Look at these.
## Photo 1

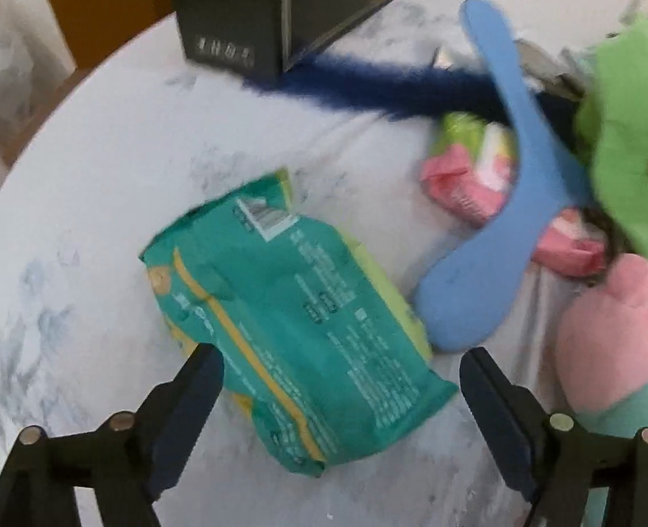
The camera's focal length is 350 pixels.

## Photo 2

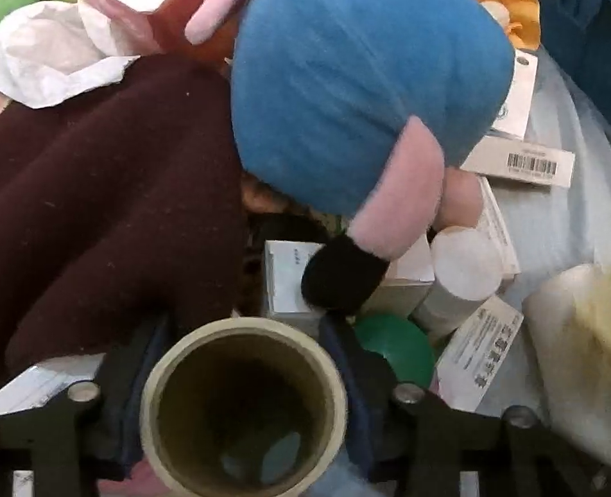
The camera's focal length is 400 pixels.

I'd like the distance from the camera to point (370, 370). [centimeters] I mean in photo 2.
Roughly 9.2 cm.
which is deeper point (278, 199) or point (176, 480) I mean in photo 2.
Point (278, 199) is the farther one.
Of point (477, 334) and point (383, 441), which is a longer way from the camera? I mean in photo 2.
Point (477, 334).
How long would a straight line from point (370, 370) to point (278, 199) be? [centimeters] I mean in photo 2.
Around 7.4 cm.
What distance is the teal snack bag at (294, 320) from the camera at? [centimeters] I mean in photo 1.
Estimated at 14.7 cm.
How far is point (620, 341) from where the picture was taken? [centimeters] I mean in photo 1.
The camera is 13.8 cm from point (620, 341).
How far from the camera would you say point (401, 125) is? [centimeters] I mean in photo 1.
25.6 cm or so.
